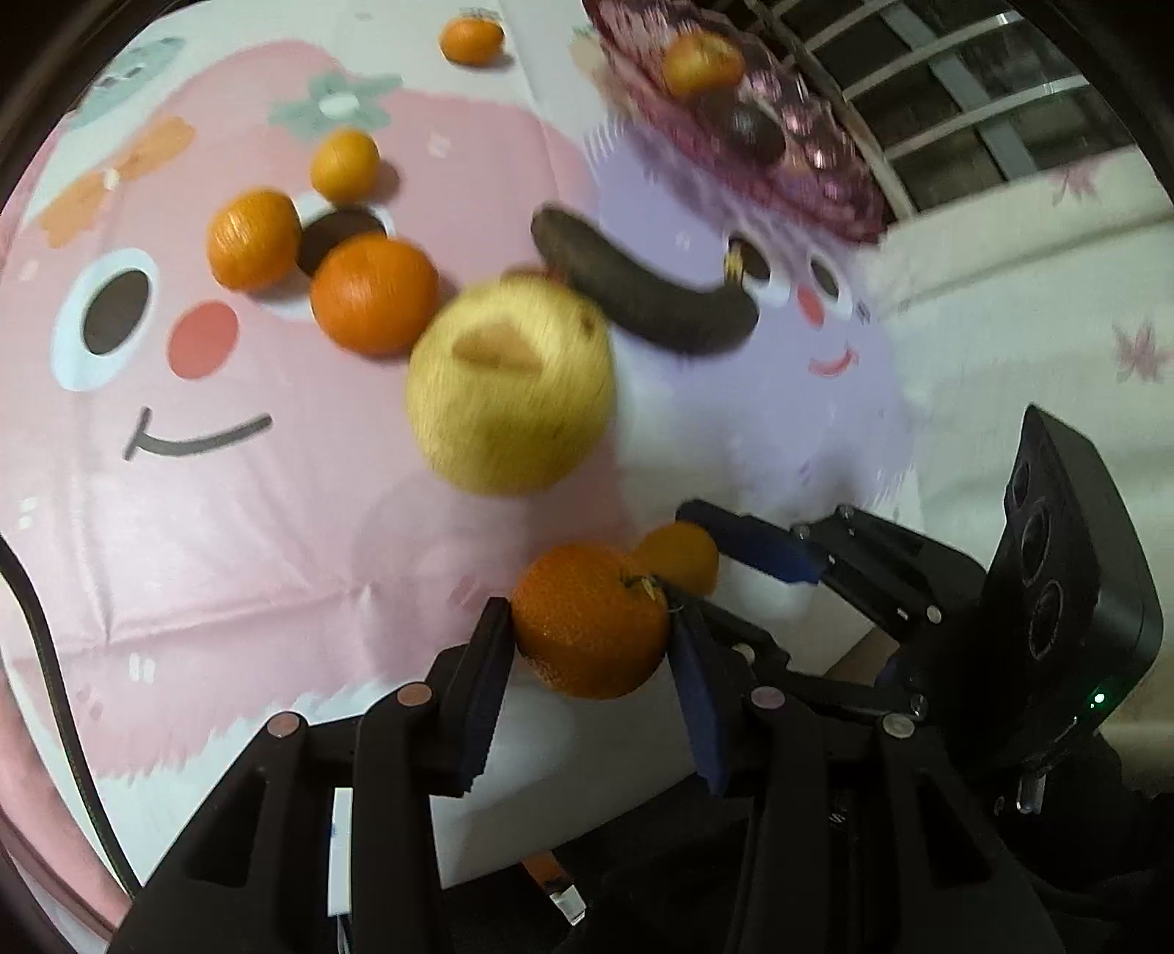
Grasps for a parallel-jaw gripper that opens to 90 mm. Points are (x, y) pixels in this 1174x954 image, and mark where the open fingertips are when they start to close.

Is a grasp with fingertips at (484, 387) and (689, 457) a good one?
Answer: No

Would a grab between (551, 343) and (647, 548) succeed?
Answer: No

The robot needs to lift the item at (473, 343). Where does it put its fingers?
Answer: [[407, 307], [588, 482]]

